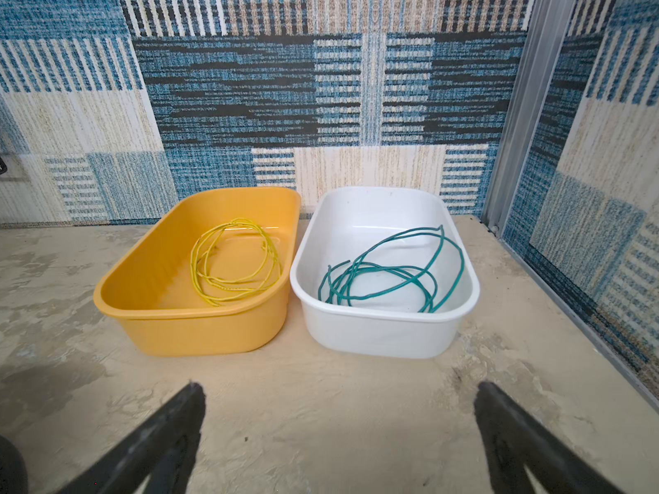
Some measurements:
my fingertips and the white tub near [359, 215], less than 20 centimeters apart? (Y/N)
N
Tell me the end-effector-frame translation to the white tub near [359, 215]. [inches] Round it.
right 1 inch, down 3 inches and forward 13 inches
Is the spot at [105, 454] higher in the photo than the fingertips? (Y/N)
N
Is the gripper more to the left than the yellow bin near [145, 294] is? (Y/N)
N
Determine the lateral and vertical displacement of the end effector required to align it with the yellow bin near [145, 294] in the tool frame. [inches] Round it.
left 8 inches and down 3 inches
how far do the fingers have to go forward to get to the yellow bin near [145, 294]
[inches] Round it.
7 inches
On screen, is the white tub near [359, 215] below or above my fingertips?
above
